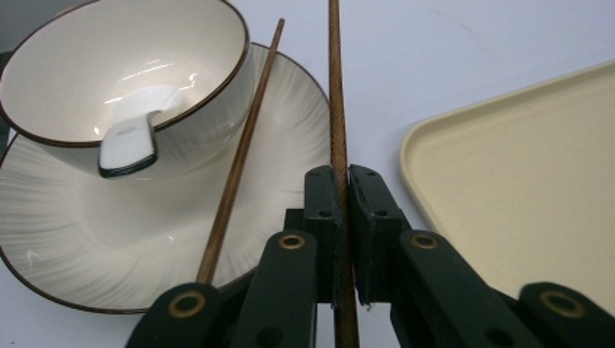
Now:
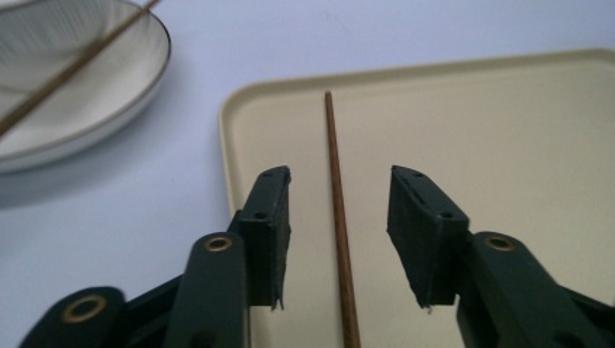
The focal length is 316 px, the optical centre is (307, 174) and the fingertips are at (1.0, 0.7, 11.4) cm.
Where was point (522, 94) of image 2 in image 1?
out of view
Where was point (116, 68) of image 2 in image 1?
[268, 116]
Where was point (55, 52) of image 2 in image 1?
[229, 129]
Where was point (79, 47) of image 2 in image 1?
[245, 115]
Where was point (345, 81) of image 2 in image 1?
[496, 107]
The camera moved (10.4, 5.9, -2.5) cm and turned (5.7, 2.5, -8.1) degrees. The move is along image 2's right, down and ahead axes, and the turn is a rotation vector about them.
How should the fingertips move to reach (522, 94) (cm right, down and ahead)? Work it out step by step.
In image 1: out of view, so can't triangulate
Depth ~ 25.9 cm
Right of the camera ~ 17.8 cm
Down from the camera ~ -6.6 cm
Offset = (right, down, depth) - fingertips = (17.8, -6.6, 25.9) - (1.0, 0.7, 11.4) = (16.8, -7.3, 14.5) cm
If I closed now, would that point be between the fingertips? no
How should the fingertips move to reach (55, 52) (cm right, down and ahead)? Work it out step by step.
In image 1: (229, 129)
Lens distortion: small
Without the rotation = (229, 129) rotated by (-5.7, -2.5, 8.1) degrees = (220, 149)
Parallax in x = 220 - 55 = 165 px
Pixels from centre = 220 - 307 = -87 px
Depth = (focal length * move right - pixels from centre * move ahead) / parallax = (316 * 10.4 - (-87) * (-2.5)) / 165 = (3286.4 - 217.5) / 165 = 3068.9 / 165 = 18.6 cm
Right of the camera ~ -15.0 cm
Down from the camera ~ -7.2 cm
Offset = (right, down, depth) - fingertips = (-15.0, -7.2, 18.6) - (1.0, 0.7, 11.4) = (-16.0, -7.9, 7.2) cm
If I closed now, would that point be between the fingertips? no
